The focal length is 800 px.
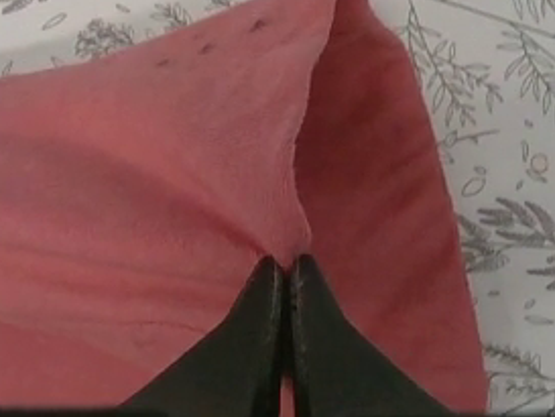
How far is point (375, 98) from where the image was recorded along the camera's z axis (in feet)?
0.871

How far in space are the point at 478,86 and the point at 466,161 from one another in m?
0.026

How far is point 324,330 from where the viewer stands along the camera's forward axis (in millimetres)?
105

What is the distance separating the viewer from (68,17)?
302mm

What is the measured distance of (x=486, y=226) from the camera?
0.902 ft

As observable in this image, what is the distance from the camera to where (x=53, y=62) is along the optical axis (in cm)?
30.3

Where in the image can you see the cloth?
(151, 182)

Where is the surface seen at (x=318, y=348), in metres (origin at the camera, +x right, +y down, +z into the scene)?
(0.005, 0.017, 0.098)

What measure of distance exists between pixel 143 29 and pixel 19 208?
0.094m

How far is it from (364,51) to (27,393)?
17.6 centimetres

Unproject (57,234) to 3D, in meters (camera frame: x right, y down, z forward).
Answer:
(-0.062, 0.007, 0.227)

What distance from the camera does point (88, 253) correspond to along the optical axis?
0.224 metres

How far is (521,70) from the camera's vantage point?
26.9 centimetres

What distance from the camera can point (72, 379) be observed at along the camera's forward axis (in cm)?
29.6
